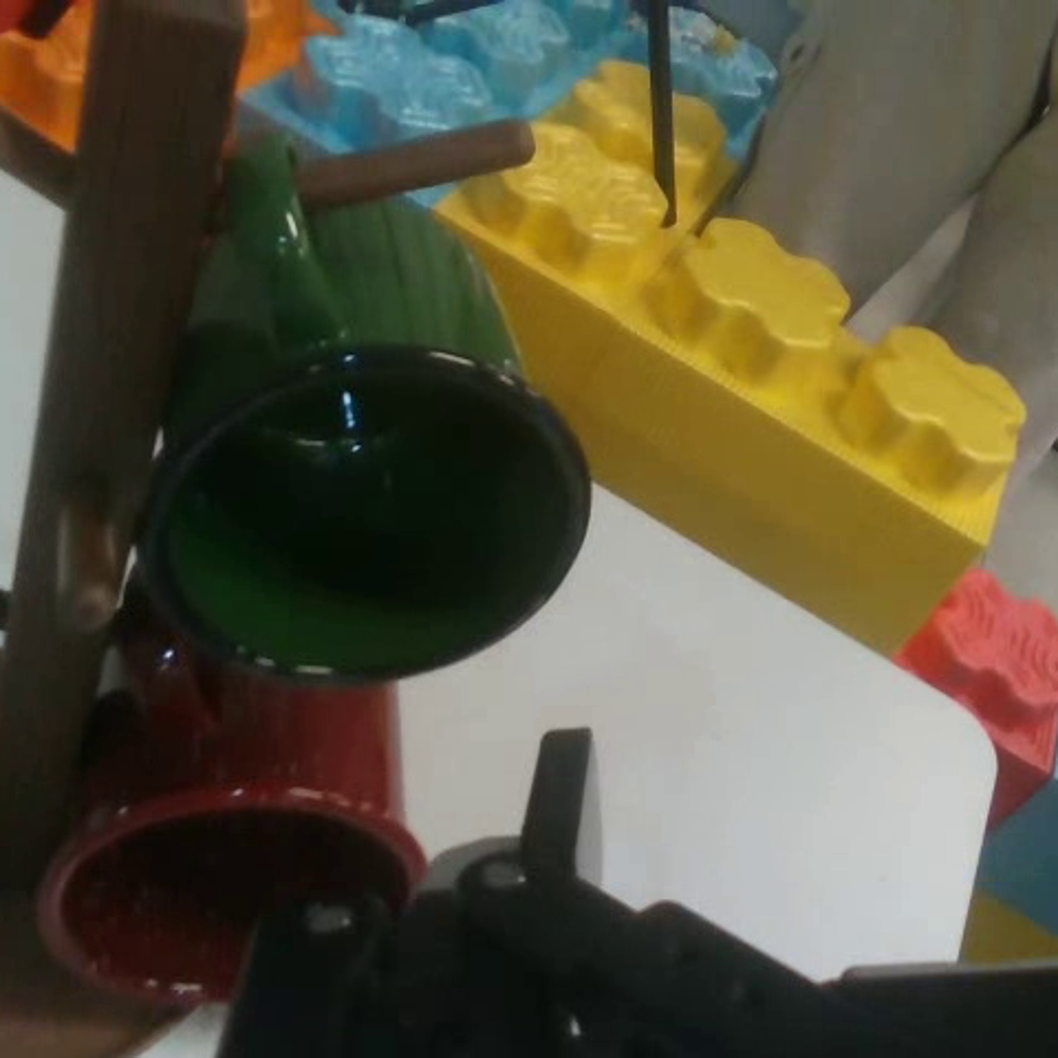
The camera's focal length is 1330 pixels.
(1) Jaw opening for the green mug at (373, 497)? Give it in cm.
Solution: 8.4 cm
